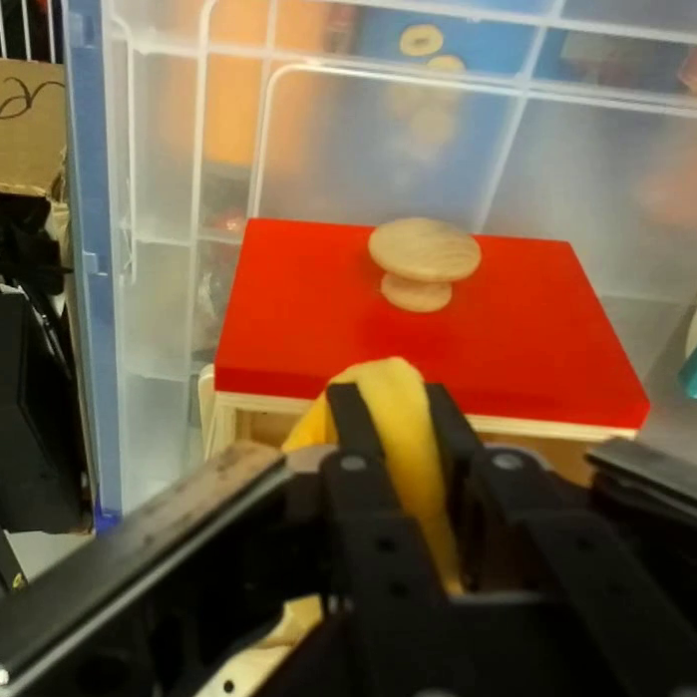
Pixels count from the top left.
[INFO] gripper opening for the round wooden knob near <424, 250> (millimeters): 29
